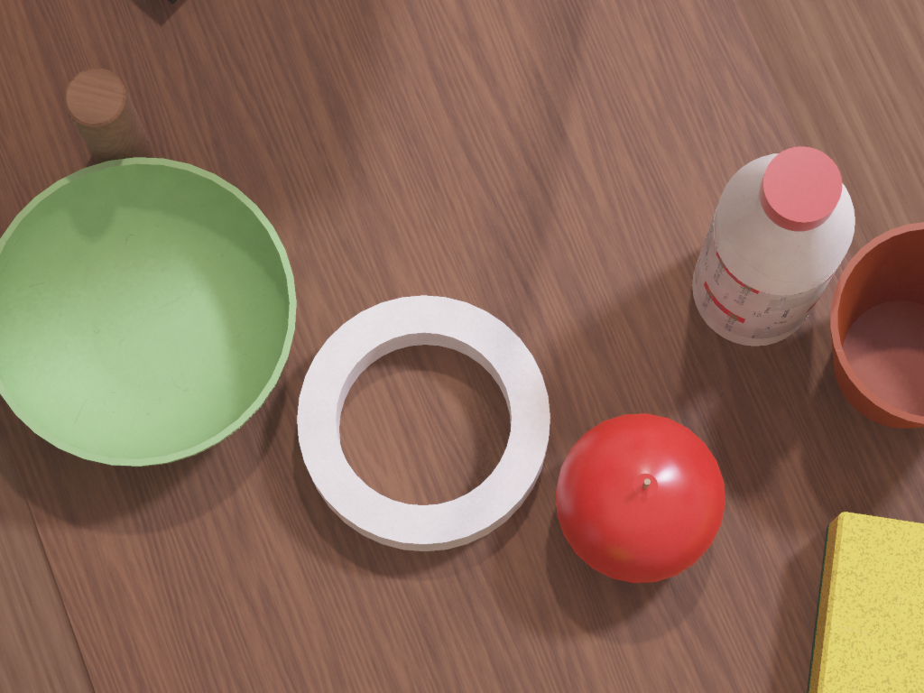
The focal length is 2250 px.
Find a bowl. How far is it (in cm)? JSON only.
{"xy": [142, 311], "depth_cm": 100.2}
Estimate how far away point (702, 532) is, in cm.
92.9
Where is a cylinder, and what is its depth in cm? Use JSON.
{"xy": [106, 116], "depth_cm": 94.2}
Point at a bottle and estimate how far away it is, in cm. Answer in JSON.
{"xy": [772, 246], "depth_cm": 87.7}
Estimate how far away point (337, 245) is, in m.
1.01
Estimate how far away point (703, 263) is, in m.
0.96
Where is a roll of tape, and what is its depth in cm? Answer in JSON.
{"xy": [383, 339], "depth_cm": 97.7}
